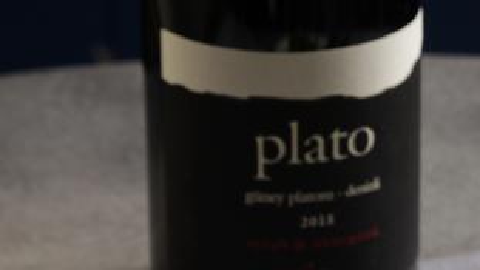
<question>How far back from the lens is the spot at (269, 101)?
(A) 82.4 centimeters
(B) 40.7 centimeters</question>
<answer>A</answer>
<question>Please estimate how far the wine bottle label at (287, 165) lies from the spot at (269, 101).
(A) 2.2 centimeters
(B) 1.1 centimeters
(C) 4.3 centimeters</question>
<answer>A</answer>
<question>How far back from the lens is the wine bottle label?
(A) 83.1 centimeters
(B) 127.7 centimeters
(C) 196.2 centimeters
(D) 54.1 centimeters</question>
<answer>A</answer>
